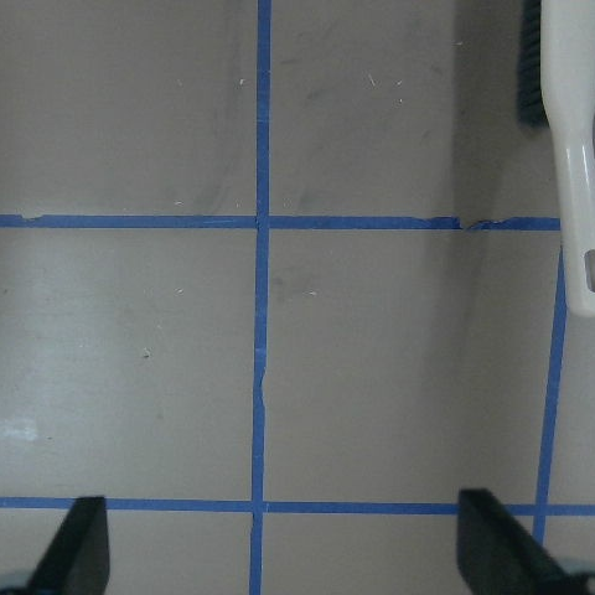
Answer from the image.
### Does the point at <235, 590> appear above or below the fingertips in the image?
below

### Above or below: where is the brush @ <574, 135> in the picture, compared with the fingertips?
above

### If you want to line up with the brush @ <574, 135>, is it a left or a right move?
right

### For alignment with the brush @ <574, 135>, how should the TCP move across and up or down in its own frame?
right: 8.3 in / up: 5.6 in

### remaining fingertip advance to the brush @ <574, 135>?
around 9.5 in

